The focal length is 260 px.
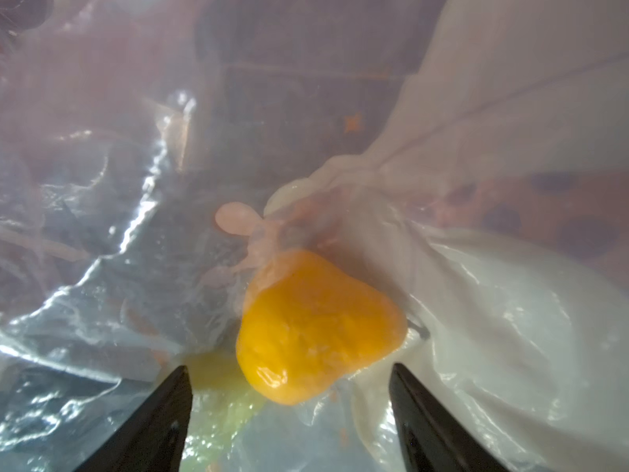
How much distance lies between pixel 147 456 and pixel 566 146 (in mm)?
192

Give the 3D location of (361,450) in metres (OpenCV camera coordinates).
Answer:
(0.031, 0.136, 0.187)

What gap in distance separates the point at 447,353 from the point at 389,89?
0.140m

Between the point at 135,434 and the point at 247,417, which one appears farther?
the point at 247,417

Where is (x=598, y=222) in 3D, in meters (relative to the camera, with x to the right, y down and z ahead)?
(0.123, -0.006, 0.128)

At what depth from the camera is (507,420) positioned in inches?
5.97

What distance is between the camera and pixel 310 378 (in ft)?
0.446

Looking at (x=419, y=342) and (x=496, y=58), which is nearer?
(x=496, y=58)

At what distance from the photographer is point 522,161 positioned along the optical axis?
135 millimetres

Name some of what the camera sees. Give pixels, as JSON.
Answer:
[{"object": "orange fruit", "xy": [317, 322]}]

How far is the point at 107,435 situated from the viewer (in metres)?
0.202

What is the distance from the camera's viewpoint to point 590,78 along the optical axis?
12.3 cm

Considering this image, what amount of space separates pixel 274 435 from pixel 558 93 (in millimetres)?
265

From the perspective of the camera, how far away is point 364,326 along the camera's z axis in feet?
0.462

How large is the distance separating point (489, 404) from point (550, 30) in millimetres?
171

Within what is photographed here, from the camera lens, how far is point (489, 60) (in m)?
0.134

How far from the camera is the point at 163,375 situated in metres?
0.220

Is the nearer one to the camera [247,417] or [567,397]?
[567,397]
